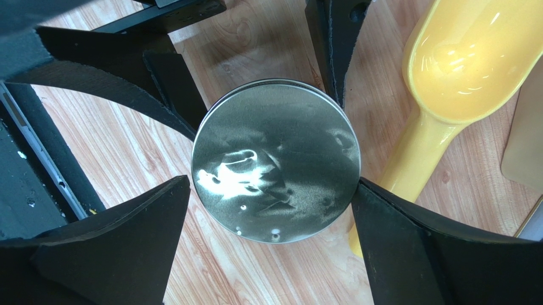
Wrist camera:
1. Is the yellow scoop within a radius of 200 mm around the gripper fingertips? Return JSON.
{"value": true}
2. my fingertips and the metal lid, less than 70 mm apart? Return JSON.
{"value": true}
